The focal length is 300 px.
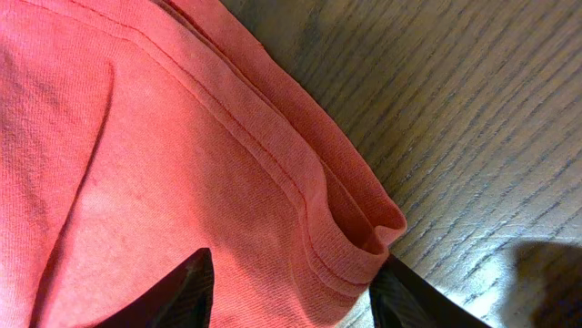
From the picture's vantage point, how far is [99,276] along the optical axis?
0.148 meters

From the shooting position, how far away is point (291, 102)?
3.96 inches

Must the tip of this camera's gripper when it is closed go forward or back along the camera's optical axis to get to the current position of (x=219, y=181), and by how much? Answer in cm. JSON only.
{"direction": "forward", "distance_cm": 1.9}

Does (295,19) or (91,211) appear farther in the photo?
(91,211)

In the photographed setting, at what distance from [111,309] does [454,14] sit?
7.65 inches

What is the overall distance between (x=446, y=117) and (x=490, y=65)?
0.018 meters

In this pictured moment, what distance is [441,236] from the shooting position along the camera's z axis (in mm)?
96

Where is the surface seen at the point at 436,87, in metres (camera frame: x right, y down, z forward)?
(0.046, -0.023, 0.090)

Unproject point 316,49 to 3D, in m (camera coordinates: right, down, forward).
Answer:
(0.010, -0.038, 0.100)

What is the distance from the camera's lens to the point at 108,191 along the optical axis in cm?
13.5

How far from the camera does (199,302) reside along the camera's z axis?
0.082 meters

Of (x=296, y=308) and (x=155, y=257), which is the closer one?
(x=296, y=308)

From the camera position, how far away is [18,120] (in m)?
0.134

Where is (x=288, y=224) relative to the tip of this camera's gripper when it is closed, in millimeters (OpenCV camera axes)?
(0, -13, 12)

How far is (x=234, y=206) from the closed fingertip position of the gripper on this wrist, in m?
0.033

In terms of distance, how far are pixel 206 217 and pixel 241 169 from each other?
0.086 ft

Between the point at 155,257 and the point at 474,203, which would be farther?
the point at 155,257

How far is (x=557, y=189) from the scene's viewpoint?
0.275ft

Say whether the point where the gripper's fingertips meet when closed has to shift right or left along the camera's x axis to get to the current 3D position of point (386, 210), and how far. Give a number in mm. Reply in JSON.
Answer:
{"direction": "right", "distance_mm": 32}

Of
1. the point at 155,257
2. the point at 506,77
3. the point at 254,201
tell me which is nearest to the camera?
the point at 506,77

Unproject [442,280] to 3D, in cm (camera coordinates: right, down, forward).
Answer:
(5.2, 3.9, 9.8)

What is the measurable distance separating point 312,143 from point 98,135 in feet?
0.320

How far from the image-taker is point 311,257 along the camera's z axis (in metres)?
0.094

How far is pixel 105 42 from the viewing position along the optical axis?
0.119 meters

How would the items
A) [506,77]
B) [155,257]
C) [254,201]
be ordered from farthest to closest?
[155,257]
[254,201]
[506,77]

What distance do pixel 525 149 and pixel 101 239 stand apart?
0.573 feet

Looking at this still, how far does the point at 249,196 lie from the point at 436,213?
6.5 centimetres
